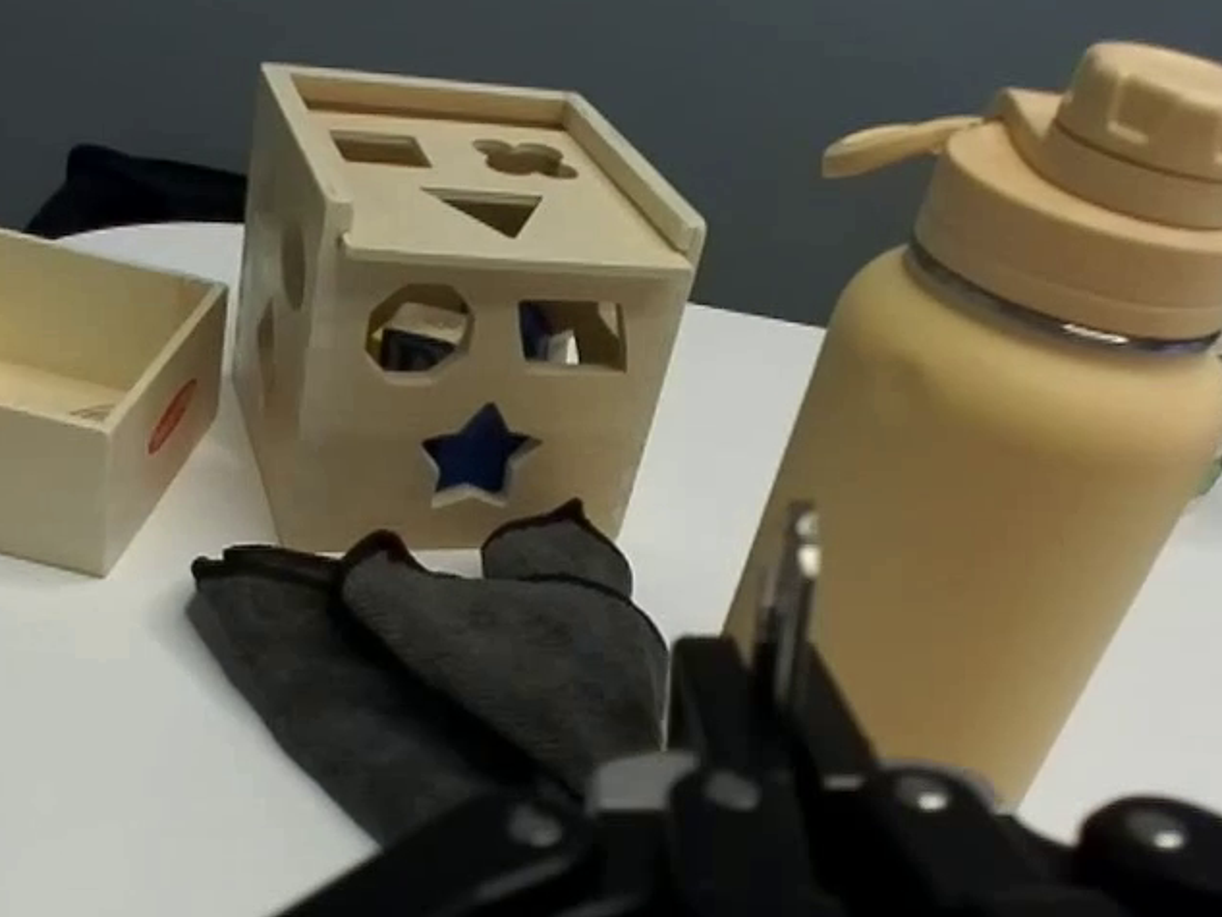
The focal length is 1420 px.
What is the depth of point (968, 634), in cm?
32.3
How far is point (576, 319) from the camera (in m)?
0.54
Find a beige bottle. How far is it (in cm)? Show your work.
Pixel: (1014, 404)
Opposite edges: (818, 365), (1211, 455)
Size in the image = √((1211 - 818)² + (455 - 365)²) = 403 px
True size ≈ 8.5 cm
Depth = focal length · true size / size in the image = 1420 · 8.5 / 403 = 30.0 cm
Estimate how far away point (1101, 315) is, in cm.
28.9
